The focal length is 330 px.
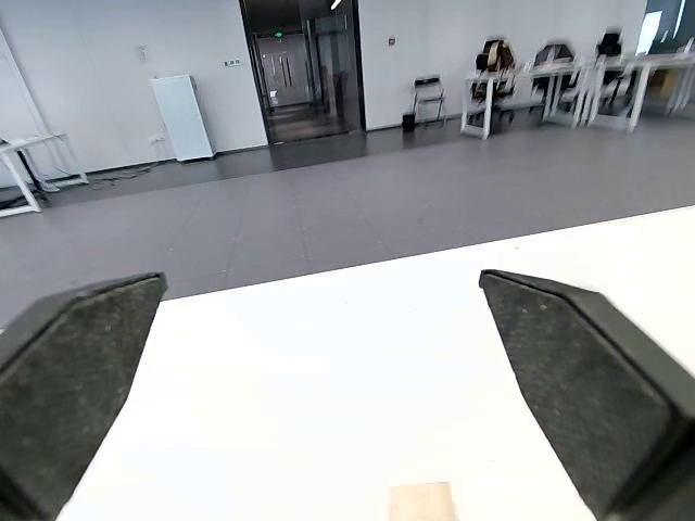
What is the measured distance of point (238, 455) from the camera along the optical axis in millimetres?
225

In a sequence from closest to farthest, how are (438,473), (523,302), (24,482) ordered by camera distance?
(24,482), (523,302), (438,473)

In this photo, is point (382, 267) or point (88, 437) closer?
point (88, 437)

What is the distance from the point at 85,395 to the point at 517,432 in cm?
23.4

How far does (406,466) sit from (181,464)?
0.494 feet

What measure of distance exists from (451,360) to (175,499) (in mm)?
216

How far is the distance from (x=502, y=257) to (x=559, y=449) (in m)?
0.372

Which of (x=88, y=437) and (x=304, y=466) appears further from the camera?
(x=304, y=466)

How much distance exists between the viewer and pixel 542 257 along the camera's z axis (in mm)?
391

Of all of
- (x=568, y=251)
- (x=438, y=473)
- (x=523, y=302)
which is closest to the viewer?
(x=523, y=302)

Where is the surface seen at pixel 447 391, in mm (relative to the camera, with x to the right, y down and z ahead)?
(78, 88, 247)

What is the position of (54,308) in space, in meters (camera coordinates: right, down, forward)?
(-0.055, 0.007, 0.062)

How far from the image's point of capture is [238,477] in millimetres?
212

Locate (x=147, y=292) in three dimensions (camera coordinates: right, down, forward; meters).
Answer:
(-0.051, 0.005, 0.086)

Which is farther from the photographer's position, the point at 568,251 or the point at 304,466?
the point at 568,251

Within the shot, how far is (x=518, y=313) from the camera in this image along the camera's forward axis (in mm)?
78

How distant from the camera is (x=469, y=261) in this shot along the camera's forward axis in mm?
406

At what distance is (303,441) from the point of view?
22.7cm

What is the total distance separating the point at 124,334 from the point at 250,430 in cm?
19.1

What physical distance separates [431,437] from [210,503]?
5.65 inches

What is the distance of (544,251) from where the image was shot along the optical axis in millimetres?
403

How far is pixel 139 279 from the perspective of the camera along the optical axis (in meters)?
0.084

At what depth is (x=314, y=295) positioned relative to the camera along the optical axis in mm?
378
